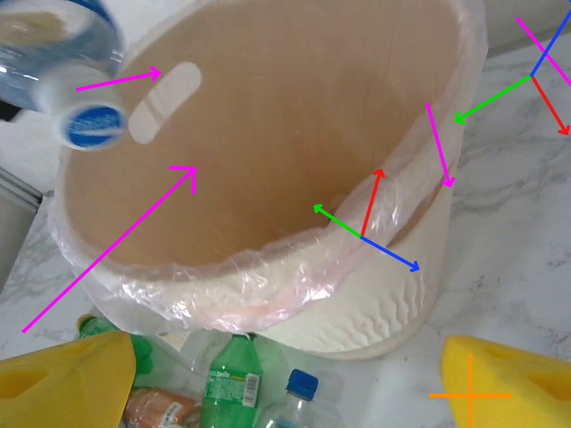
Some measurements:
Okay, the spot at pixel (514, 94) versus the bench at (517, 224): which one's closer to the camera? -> The bench at (517, 224)
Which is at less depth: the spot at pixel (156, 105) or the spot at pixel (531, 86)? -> The spot at pixel (156, 105)
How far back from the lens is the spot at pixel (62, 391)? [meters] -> 0.066 metres
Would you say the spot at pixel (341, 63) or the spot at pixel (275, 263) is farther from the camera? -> The spot at pixel (341, 63)
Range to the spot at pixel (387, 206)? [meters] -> 0.136 metres
